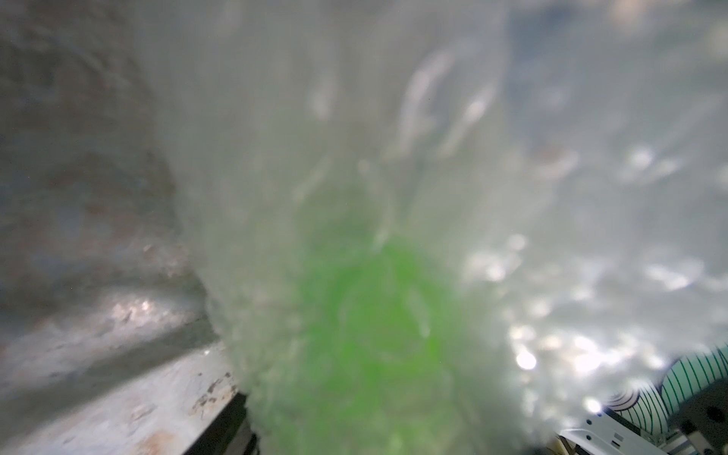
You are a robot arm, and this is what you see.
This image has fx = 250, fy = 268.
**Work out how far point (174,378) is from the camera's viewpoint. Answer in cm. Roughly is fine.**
9 centimeters

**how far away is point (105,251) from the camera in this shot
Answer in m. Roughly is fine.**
0.06 meters

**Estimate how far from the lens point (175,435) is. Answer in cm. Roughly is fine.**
10 centimeters

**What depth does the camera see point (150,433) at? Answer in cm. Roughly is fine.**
9 centimeters

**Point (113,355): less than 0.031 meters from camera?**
no

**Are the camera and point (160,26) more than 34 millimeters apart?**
yes

